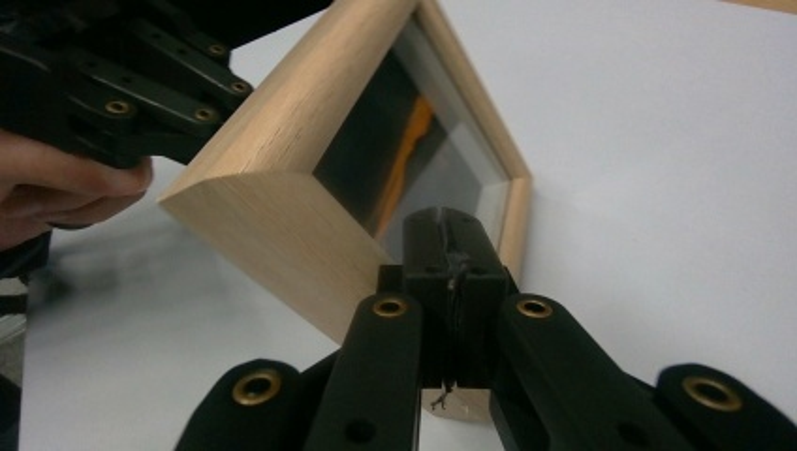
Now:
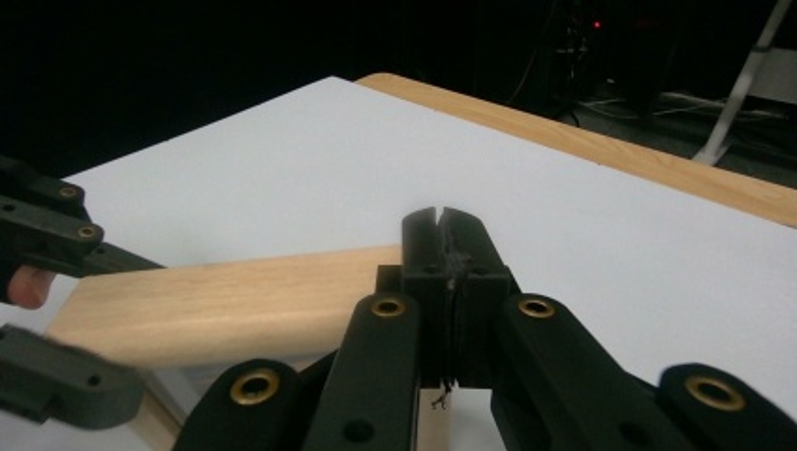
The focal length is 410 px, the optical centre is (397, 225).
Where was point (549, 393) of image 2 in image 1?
on the gripper
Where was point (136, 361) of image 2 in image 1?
moved
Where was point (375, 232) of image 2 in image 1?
[511, 125]
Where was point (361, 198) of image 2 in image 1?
[493, 85]
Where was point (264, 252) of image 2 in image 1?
hidden
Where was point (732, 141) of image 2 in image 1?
out of view
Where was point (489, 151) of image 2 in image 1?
[673, 22]
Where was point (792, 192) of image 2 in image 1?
out of view
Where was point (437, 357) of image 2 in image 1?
on the gripper
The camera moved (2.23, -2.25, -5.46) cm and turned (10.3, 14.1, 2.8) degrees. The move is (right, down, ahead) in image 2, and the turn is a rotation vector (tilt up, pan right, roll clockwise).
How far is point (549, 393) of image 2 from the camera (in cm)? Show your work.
Same point in image 1: it moves with the camera, so can't triangulate
Estimated depth ≈ 5.2 cm
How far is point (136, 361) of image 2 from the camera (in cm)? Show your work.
Same point in image 1: it moved, so can't triangulate
Estimated depth ≈ 11.5 cm
